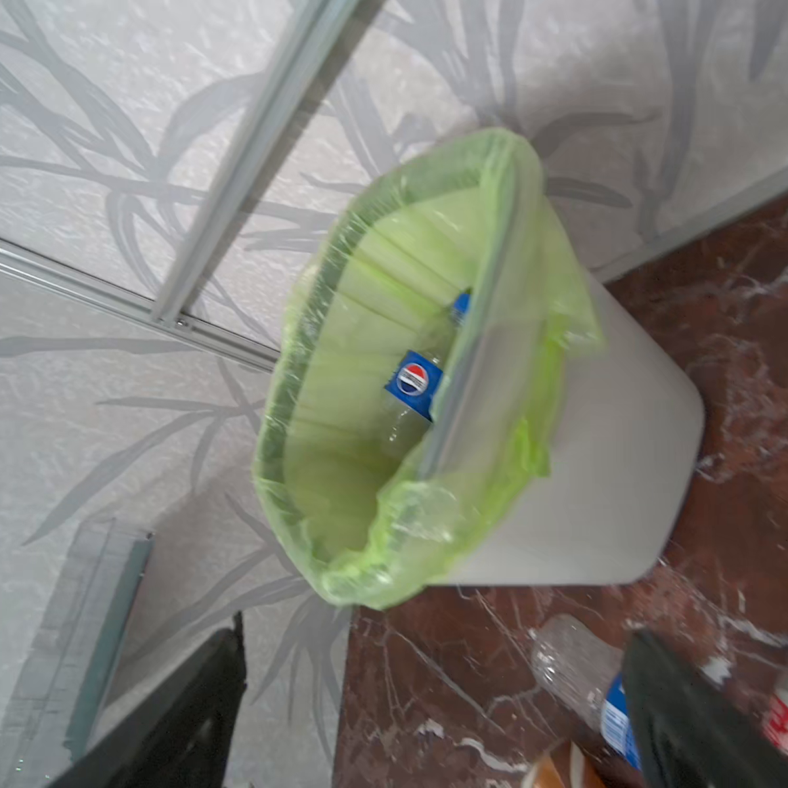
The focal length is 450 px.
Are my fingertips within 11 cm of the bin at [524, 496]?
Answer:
No.
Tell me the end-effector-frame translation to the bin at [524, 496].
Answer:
Right 5.5 cm, then down 6.6 cm, then forward 13.1 cm.
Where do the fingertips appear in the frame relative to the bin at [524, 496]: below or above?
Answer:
Below.
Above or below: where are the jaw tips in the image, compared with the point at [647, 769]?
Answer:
Above.
